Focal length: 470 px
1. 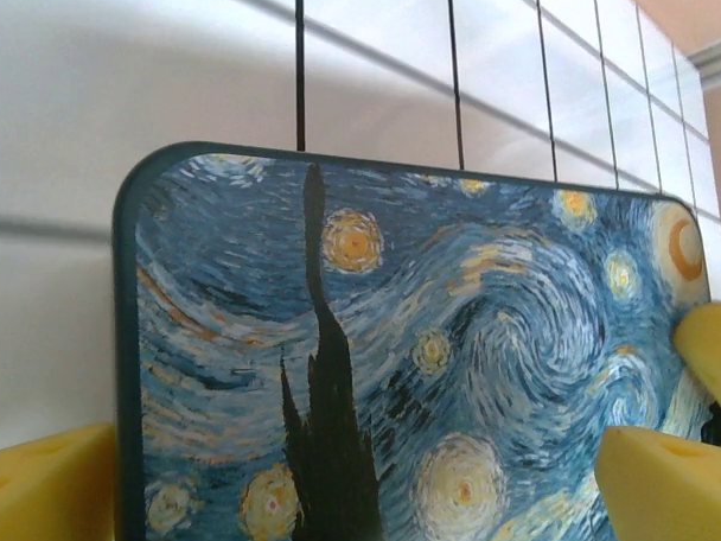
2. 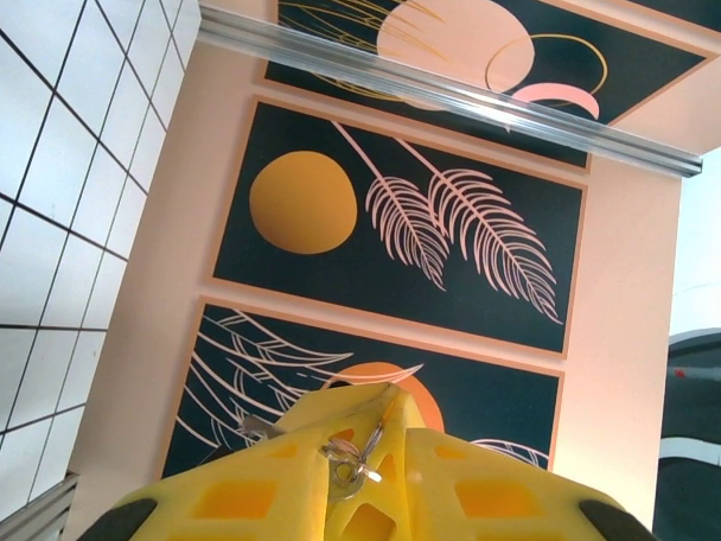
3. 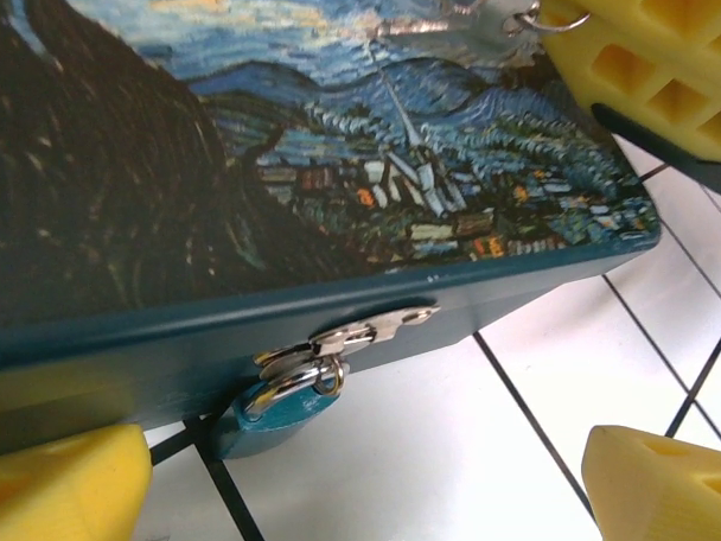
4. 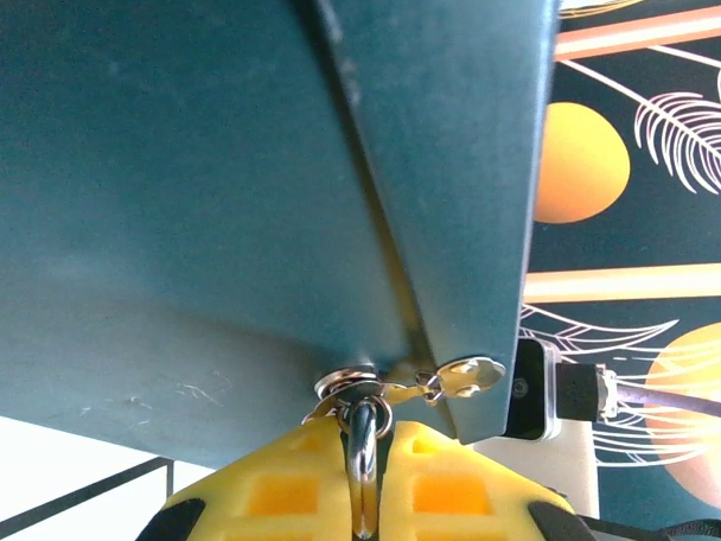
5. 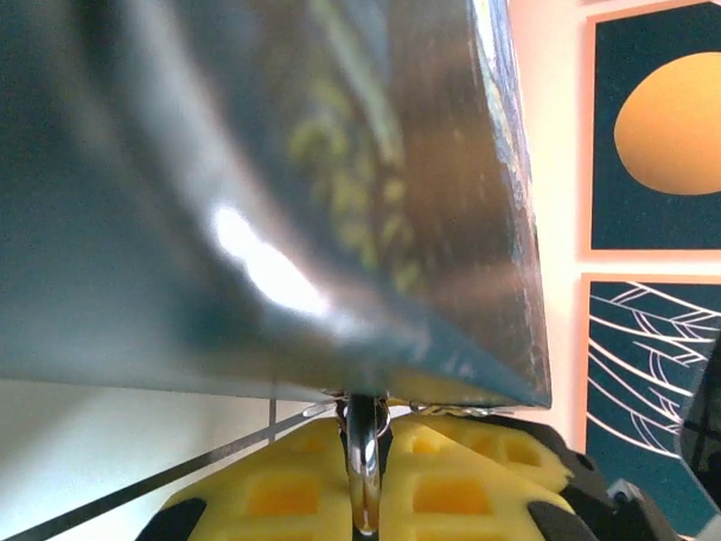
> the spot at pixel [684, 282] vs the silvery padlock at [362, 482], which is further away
the spot at pixel [684, 282]
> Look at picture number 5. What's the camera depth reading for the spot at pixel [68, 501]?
9.9 cm
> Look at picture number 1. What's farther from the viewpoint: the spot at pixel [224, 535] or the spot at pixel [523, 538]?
the spot at pixel [523, 538]
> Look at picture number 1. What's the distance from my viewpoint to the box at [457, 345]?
9.9 cm
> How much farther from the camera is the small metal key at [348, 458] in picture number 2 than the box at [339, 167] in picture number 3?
3.7 cm
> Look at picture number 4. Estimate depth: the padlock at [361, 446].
7.3 cm
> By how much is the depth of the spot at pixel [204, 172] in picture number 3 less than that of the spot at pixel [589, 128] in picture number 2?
81.1 cm
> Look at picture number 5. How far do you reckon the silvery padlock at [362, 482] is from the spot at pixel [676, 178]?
66.8 cm
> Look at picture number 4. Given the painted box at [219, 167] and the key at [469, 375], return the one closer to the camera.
the painted box
